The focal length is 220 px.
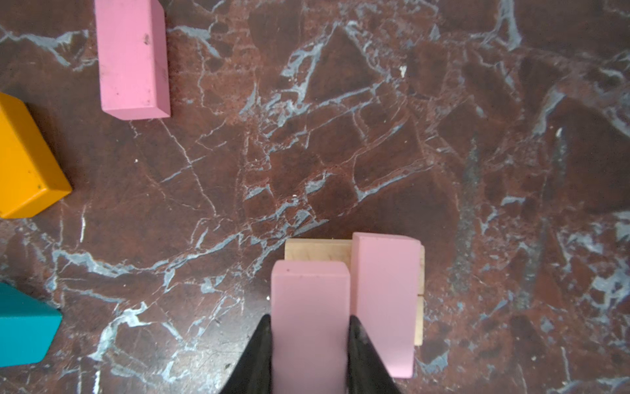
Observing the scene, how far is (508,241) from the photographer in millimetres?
135

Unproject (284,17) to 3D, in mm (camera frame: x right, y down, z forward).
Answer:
(-13, -102, 134)

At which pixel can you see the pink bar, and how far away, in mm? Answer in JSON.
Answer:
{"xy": [310, 293], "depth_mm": 83}

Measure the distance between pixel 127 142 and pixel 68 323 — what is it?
0.10m

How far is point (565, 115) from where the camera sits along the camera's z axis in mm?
137

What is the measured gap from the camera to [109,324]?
13.0 cm

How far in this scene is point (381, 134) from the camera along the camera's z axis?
0.13m

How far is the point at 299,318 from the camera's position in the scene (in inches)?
3.29

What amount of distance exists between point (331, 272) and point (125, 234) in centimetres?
12.5

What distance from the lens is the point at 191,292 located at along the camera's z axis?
5.16 inches

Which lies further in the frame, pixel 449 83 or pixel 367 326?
pixel 449 83

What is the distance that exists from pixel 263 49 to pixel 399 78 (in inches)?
3.30

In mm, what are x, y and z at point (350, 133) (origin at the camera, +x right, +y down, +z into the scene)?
(26, -36, 134)

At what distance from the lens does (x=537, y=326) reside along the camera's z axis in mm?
135

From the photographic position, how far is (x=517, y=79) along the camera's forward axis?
0.448ft

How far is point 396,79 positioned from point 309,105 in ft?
0.18

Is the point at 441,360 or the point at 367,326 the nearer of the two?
the point at 367,326
